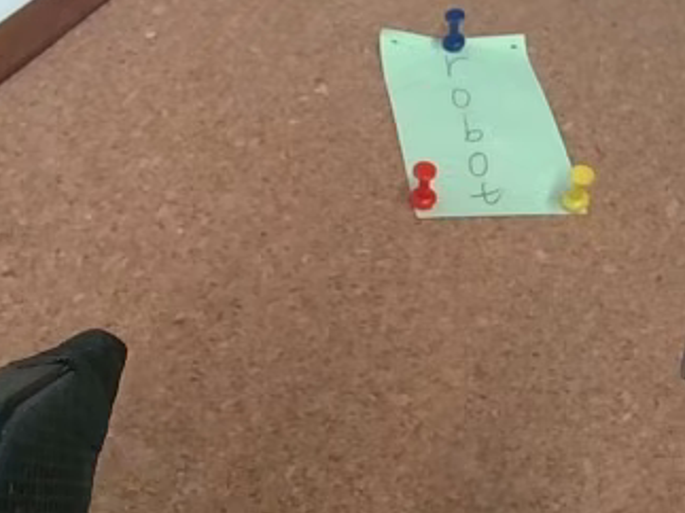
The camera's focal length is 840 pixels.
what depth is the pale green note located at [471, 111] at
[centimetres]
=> 26.0 cm
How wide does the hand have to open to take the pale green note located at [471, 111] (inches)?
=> 2.0 in
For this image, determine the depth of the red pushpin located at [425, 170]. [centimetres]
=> 22.8 cm
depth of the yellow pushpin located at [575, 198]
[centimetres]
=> 23.8 cm
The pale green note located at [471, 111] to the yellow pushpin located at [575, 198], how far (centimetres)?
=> 4.5 cm
